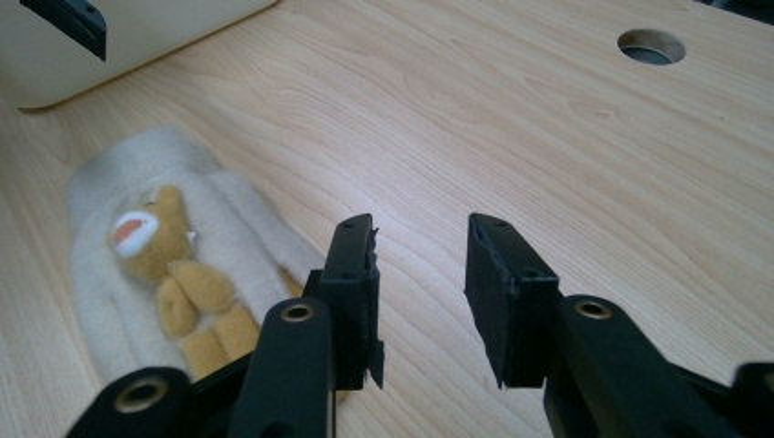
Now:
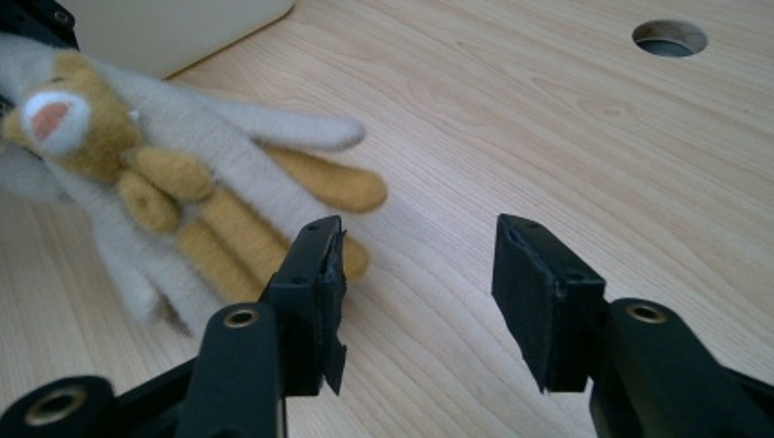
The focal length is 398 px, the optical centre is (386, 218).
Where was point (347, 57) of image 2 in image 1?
[341, 49]
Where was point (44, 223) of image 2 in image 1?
[18, 211]
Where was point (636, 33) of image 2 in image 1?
[620, 40]
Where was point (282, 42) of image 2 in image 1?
[272, 31]
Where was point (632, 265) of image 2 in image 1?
[624, 260]
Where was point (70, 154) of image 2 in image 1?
moved
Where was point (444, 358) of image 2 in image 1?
[450, 349]
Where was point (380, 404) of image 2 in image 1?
[389, 394]
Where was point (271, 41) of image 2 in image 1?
[261, 29]
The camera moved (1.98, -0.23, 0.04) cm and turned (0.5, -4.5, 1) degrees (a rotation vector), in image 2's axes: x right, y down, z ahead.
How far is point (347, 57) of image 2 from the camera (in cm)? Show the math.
Same point in image 1: (341, 49)
Lens distortion: small
With the camera's turn undone = (341, 49) rotated by (-0.5, 4.5, -1) degrees = (370, 55)
Disparity in x = 370 - 347 = 23 px
Pixels from centre = 370 - 386 = -16 px
Depth = (focal length * move right - pixels from centre * move ahead) / disparity = (398 * 1.98 - (-16) * 0.04) / 23 = (788.04 - (-0.64)) / 23 = 788.68 / 23 = 34.3 cm
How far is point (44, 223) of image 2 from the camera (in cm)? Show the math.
Same point in image 1: (18, 211)
Lens distortion: small
With the camera's turn undone = (18, 211) rotated by (-0.5, 4.5, -1) degrees = (72, 221)
Disparity in x = 72 - 44 = 28 px
Pixels from centre = 72 - 386 = -314 px
Depth = (focal length * move right - pixels from centre * move ahead) / disparity = (398 * 1.98 - (-314) * 0.04) / 28 = (788.04 - (-12.56)) / 28 = 800.6 / 28 = 28.6 cm
